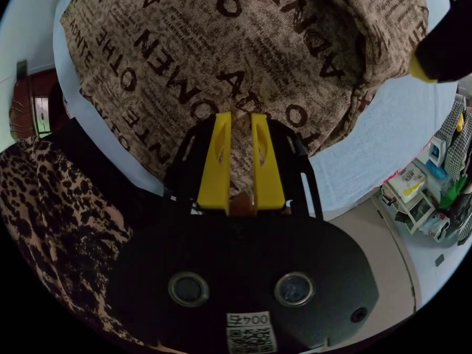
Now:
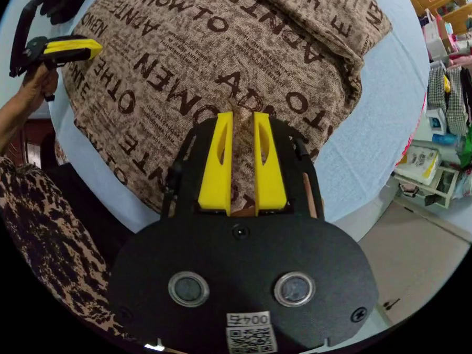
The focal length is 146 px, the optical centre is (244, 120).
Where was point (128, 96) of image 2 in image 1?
[129, 74]
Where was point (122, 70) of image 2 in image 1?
[123, 45]
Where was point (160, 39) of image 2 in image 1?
[161, 14]
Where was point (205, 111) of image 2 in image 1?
[203, 104]
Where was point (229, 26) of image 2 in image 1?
[242, 11]
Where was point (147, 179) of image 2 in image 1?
[147, 150]
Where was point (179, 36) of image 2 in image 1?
[183, 15]
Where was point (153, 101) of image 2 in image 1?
[153, 84]
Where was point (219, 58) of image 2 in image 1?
[224, 51]
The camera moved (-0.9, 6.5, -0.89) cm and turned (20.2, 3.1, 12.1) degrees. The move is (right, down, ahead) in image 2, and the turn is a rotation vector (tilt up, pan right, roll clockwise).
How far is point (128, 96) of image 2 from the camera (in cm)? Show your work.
Match in image 1: (129, 74)
Lens distortion: too large to triangulate
Depth by eye ≈ 17.3 cm
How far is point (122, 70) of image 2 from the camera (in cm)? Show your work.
Match in image 1: (123, 45)
Lens distortion: too large to triangulate
Depth by eye ≈ 17.2 cm
